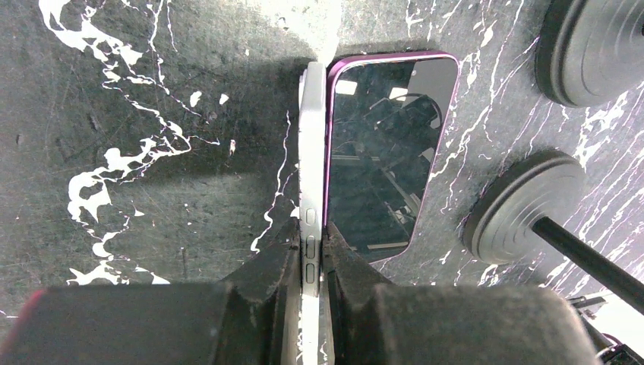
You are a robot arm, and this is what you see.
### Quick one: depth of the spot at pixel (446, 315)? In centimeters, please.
3.2 centimeters

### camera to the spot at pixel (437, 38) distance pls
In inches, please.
6.5 inches

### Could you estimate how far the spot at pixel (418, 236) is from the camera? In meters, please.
0.256 meters

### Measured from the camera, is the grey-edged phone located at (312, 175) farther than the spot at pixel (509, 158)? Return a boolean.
False

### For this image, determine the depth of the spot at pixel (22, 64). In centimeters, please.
11.3 centimeters

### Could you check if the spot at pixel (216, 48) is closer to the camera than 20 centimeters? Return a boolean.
True

